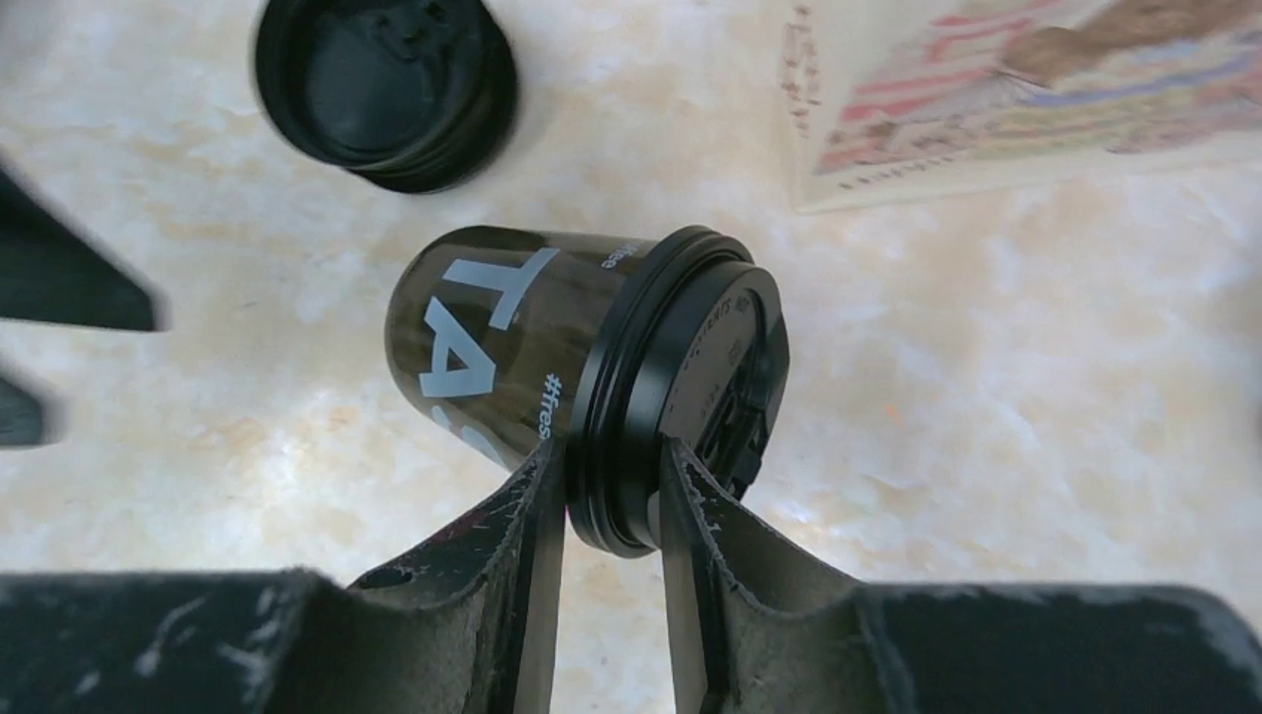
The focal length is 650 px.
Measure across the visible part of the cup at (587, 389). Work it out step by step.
Real size ≈ 7.7 cm
Endpoints: (587, 235), (587, 542)
Apparent size = 542 - 235 = 307 px
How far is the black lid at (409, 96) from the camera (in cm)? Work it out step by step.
Real size ≈ 10.1 cm
Endpoints: (261, 96), (517, 96)
Apparent size = 517 - 261 = 256 px
Depth = focal length · real size / apparent size = 650 · 10.1 / 256 = 25.6 cm
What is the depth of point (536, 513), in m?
0.100
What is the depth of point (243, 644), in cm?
3.1
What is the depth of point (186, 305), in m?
0.305
